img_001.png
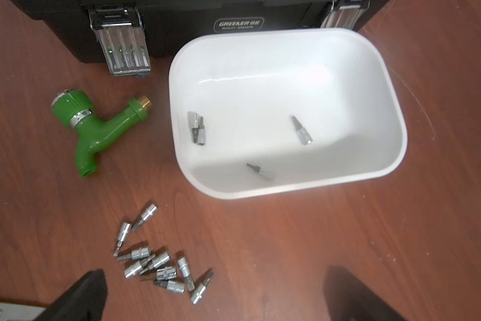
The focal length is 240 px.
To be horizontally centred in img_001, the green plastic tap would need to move right.
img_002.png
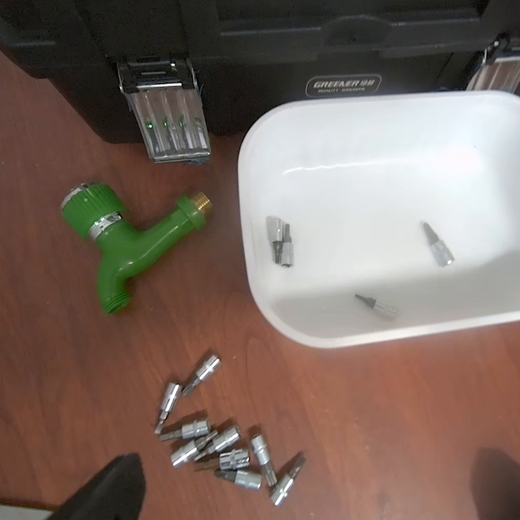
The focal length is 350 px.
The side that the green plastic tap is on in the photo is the left.
